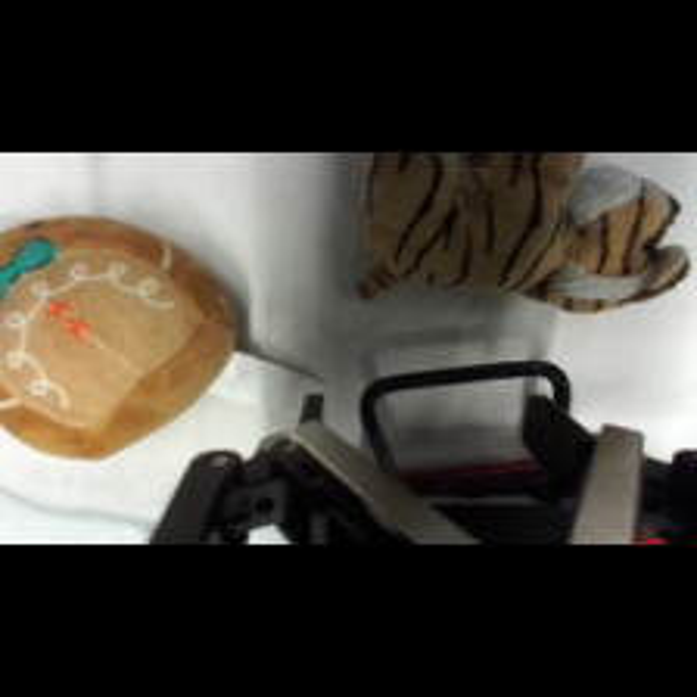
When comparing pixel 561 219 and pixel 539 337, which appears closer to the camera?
pixel 561 219

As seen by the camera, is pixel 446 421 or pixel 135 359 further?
pixel 446 421

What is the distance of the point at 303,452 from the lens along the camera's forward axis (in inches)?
4.14

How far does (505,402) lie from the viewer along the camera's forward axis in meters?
0.220

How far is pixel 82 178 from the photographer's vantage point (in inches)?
7.40

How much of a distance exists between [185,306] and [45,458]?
6.16 inches

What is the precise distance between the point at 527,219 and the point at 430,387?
0.106 meters

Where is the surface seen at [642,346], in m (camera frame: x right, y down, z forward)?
(0.167, -0.004, 0.215)

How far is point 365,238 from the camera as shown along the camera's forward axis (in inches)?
6.60

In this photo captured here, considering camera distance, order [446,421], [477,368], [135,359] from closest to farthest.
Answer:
[135,359], [477,368], [446,421]

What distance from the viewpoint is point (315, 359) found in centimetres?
21.1

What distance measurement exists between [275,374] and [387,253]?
87mm

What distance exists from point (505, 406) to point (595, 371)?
5.5 centimetres

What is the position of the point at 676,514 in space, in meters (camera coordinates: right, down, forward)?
(0.087, 0.043, 0.100)

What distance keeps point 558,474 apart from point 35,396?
0.182 m

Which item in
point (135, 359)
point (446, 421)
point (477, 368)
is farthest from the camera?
point (446, 421)

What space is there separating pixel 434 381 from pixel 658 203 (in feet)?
0.392

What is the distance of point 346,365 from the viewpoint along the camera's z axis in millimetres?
213

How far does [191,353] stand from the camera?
15.0 cm

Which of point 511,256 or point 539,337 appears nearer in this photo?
point 511,256

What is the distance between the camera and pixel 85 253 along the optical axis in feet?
0.451

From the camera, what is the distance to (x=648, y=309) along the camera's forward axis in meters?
0.211

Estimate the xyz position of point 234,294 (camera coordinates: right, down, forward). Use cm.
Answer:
(-6.2, -3.2, 20.2)
